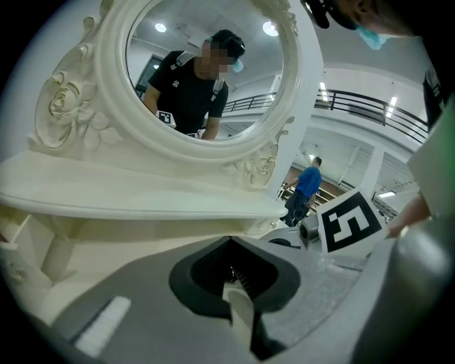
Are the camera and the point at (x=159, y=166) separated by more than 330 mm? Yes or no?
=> No.
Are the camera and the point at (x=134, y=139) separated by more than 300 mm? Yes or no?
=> No.
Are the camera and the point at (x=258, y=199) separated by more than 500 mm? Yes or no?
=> No.
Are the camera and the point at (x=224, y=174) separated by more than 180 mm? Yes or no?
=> Yes.
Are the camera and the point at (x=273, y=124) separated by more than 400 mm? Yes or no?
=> No.
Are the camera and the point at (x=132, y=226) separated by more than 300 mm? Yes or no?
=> No.
